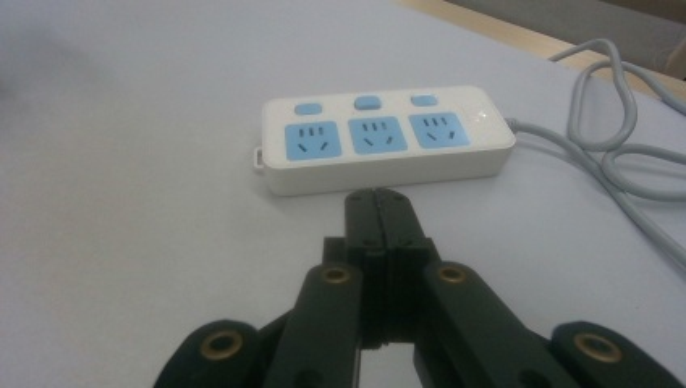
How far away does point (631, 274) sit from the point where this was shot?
20.5cm
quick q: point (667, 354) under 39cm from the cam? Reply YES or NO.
YES
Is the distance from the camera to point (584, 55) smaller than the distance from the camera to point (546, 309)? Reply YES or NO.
NO
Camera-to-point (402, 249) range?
8.0cm
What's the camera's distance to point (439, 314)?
6.4cm
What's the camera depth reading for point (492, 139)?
22.9cm
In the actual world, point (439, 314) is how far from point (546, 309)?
16.2cm
